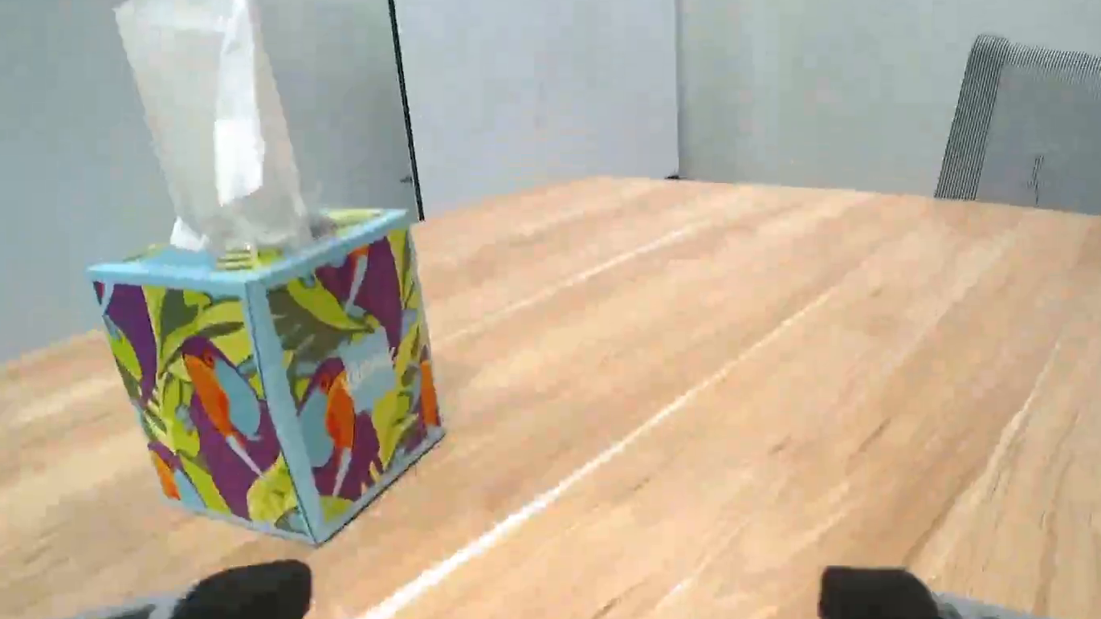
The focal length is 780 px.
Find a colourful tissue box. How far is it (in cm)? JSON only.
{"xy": [276, 371], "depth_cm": 32.1}
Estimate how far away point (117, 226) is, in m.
1.799
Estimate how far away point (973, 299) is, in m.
0.577
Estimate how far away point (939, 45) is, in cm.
236.6
